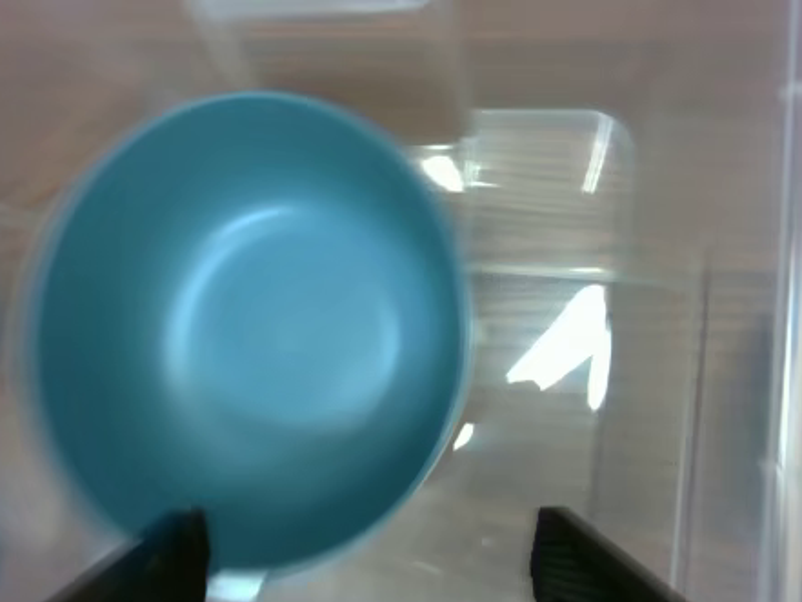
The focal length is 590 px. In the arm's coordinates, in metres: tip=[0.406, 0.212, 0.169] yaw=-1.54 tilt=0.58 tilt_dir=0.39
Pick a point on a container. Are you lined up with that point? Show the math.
Container: pixel (610, 124)
Spot straight below the gripper: (450, 447)
Offset right in the image ≈ 0.074 m
Offset up in the image ≈ 0.145 m
Image right, in the arm's axes = (cos(yaw), sin(yaw)) = (cos(-1.54), sin(-1.54)) = (0.031, -1.000)
Image up, in the arm's axes = (-sin(yaw), cos(yaw)) = (1.000, 0.031)
Move = offset right · image right + offset up · image up = 0.074 · (0.031, -1.000) + 0.145 · (1.000, 0.031) = (0.147, -0.070) m
Goal = tip + move = (0.406, 0.212) + (0.147, -0.070) = (0.553, 0.142) m
Length of the move = √(0.147² + (-0.070)²) = 0.163 m
Lined up (within 0.02 m)? 0.163 ≥ 0.02, so no
